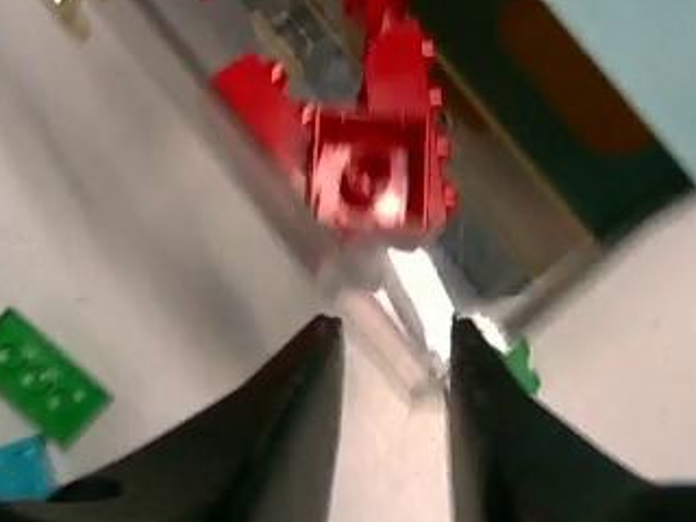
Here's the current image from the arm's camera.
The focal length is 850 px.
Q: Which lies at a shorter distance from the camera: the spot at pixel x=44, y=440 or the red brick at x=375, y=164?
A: The red brick at x=375, y=164 is nearer the lens.
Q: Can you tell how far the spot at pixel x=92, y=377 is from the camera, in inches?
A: Somewhere near 16.2 inches.
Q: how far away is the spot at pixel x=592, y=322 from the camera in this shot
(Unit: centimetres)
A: Close to 44.6 centimetres.
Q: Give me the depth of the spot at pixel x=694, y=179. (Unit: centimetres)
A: The spot at pixel x=694, y=179 sits about 21.2 centimetres away.
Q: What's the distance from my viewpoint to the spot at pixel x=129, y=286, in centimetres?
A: About 42.8 centimetres from the camera.
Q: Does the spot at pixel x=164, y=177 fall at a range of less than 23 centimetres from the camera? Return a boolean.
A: false
